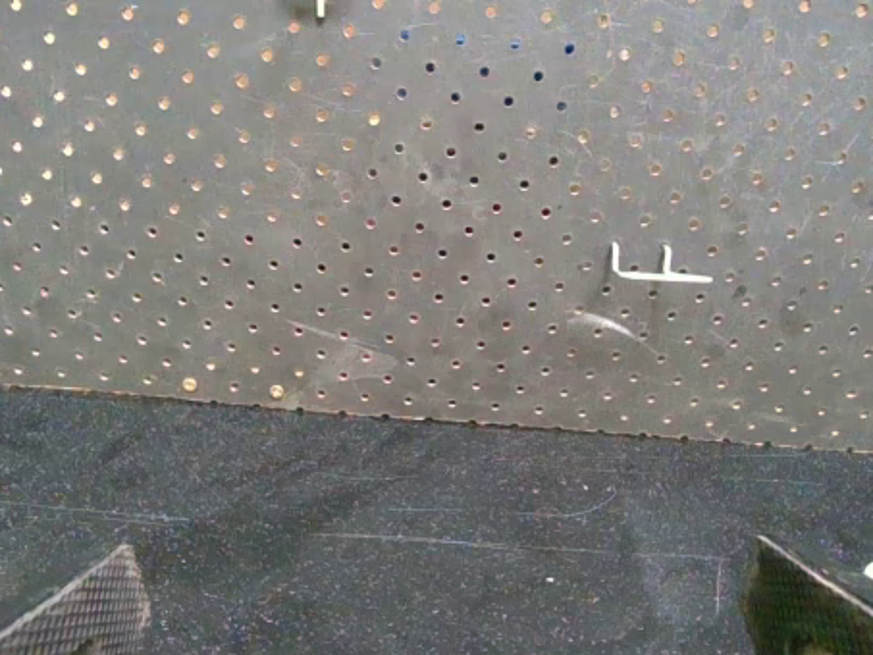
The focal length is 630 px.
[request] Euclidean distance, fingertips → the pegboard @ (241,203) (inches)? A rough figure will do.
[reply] Approx. 11 in.
